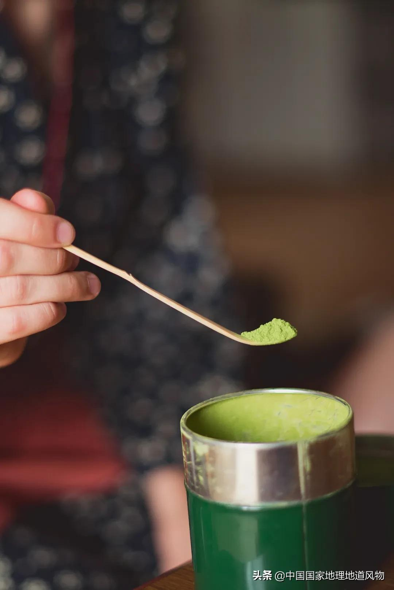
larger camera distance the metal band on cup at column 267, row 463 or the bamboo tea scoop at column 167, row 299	The bamboo tea scoop.
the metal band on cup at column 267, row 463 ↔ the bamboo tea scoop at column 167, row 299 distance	11.3 centimeters.
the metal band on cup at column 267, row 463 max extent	6.2 centimeters.
